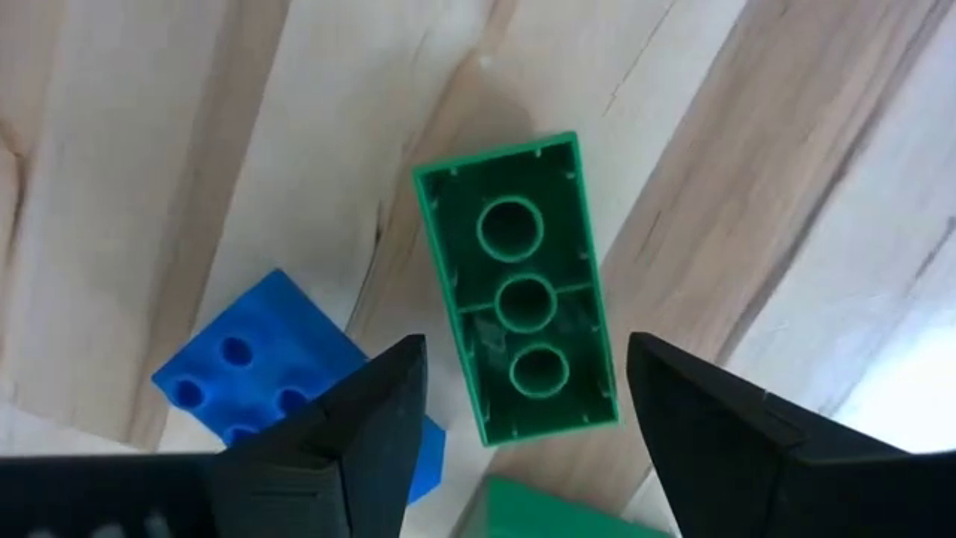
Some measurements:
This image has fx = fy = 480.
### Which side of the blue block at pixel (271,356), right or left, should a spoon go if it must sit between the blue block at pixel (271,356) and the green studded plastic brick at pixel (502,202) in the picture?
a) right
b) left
a

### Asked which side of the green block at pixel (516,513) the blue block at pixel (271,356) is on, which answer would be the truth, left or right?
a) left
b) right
a

